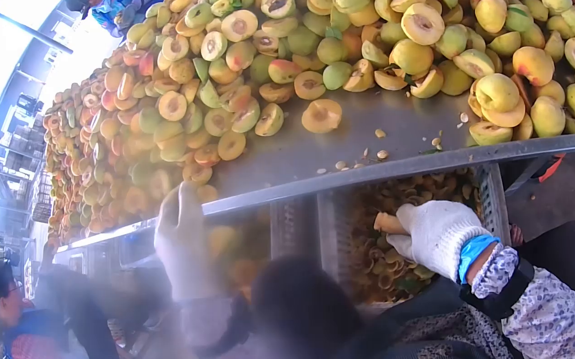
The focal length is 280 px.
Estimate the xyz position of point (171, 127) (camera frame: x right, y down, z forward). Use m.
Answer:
(-0.226, -0.106, 0.506)

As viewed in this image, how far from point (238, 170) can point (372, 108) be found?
0.257 metres

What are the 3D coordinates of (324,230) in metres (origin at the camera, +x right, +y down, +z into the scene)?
(0.071, 0.098, 0.535)

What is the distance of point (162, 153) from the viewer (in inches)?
20.28

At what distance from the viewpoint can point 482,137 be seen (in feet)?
0.944

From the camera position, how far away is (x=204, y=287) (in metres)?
0.283

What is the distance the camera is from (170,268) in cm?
28.3

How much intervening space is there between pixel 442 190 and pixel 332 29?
1.350 ft

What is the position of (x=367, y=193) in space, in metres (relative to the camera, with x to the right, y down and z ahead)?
(0.182, 0.030, 0.621)

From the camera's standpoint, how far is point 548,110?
22.3 centimetres

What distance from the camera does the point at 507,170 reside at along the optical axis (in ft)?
1.693

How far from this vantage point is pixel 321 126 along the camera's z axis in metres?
0.419

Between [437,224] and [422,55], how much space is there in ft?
0.773

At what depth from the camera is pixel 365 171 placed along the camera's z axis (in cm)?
33.7

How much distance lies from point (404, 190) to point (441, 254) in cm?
36.7

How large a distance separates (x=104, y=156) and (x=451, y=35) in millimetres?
787

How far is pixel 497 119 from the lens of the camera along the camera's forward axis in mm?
272
